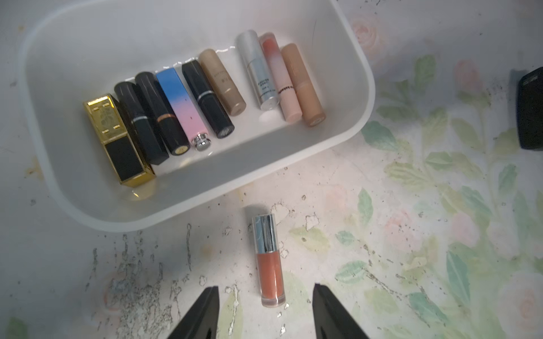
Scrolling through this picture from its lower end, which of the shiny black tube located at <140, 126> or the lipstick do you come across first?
The lipstick.
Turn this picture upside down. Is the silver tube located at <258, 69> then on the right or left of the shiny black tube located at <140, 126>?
Left.
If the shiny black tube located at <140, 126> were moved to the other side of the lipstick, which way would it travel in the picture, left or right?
Right.
